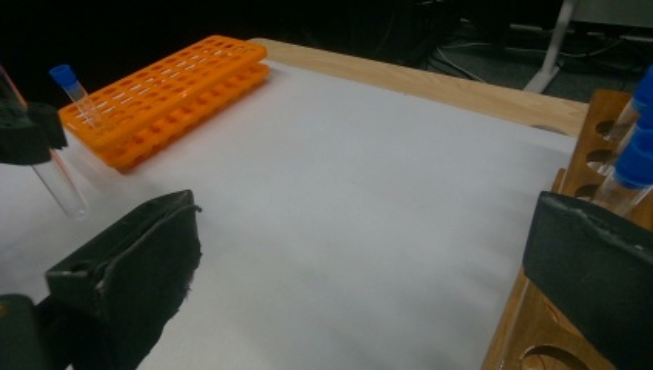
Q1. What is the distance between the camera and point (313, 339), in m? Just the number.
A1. 0.212

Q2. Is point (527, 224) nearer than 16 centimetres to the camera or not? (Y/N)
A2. N

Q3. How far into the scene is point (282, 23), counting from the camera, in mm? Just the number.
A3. 1559

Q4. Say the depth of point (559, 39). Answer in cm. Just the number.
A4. 135.9

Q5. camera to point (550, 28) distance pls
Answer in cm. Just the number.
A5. 175.1

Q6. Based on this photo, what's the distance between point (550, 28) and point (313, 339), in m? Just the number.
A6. 2.154

